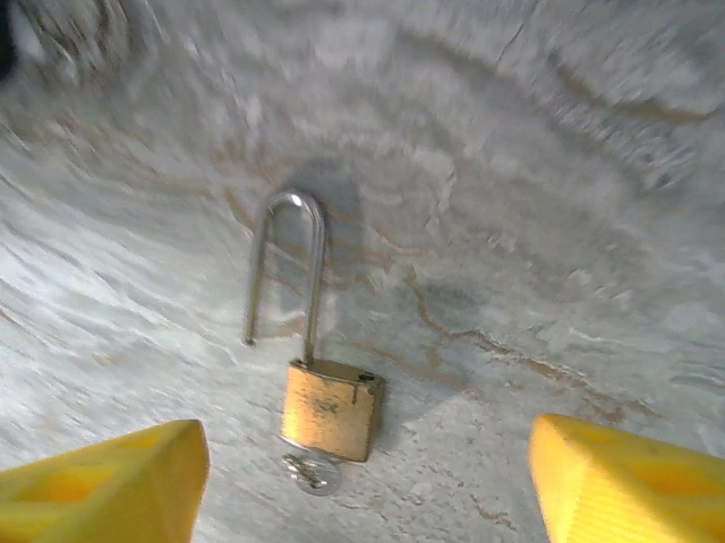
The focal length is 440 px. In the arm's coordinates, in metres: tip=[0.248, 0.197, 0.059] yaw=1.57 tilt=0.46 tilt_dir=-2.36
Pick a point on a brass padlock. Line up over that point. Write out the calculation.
Brass padlock: at (331, 411)
Where the gripper would land: (416, 368)
Offset right in the picture ≈ -0.024 m
Offset up in the picture ≈ -0.012 m
Picture right, in the arm's axes = (cos(yaw), sin(yaw)) = (cos(1.57), sin(1.57)) = (0.001, 1.000)
Picture up, in the arm's axes = (-sin(yaw), cos(yaw)) = (-1.000, 0.001)
Move = offset right · picture right + offset up · picture up = -0.024 · (0.001, 1.000) + (-0.012) · (-1.000, 0.001) = (0.012, -0.024) m
Target = tip + move = (0.248, 0.197) + (0.012, -0.024) = (0.260, 0.173) m
Length of the move = √(0.012² + (-0.024)²) = 0.027 m
Lined up to begin with (within 0.02 m)? 0.027 ≥ 0.02, so no
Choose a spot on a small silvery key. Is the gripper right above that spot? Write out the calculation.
Small silvery key: at (312, 473)
Where the gripper would land: (416, 368)
Offset right in the picture ≈ -0.038 m
Offset up in the picture ≈ -0.043 m
Picture right, in the arm's axes = (cos(yaw), sin(yaw)) = (cos(1.57), sin(1.57)) = (0.001, 1.000)
Picture up, in the arm's axes = (-sin(yaw), cos(yaw)) = (-1.000, 0.001)
Move = offset right · picture right + offset up · picture up = -0.038 · (0.001, 1.000) + (-0.043) · (-1.000, 0.001) = (0.043, -0.038) m
Target = tip + move = (0.248, 0.197) + (0.043, -0.038) = (0.291, 0.159) m
Length of the move = √(0.043² + (-0.038)²) = 0.057 m
Lined up (within 0.02 m)? 0.057 ≥ 0.02, so no
